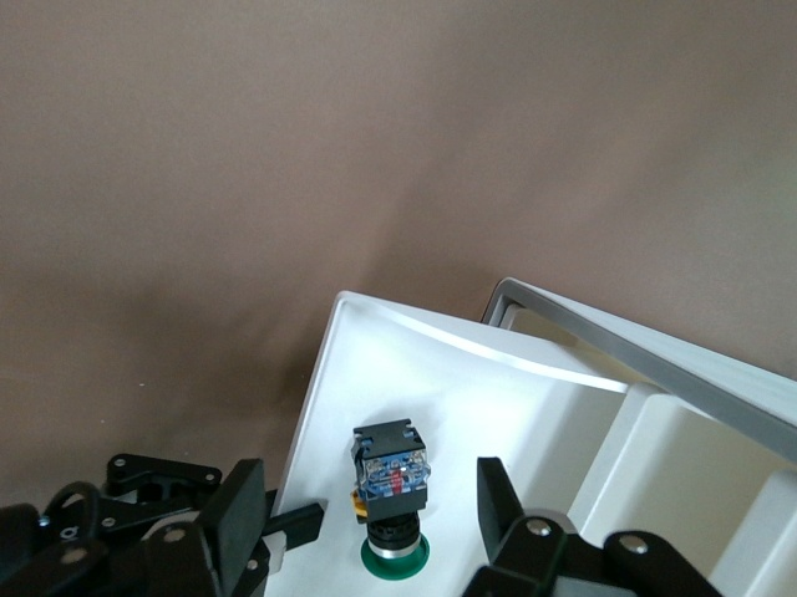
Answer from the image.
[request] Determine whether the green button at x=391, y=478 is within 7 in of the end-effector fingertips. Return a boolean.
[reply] True
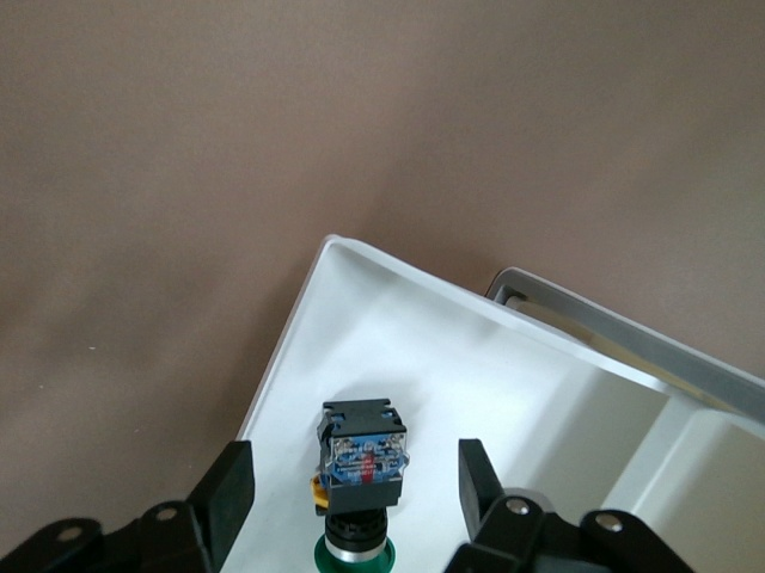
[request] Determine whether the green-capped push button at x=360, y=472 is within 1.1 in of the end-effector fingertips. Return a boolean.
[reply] False
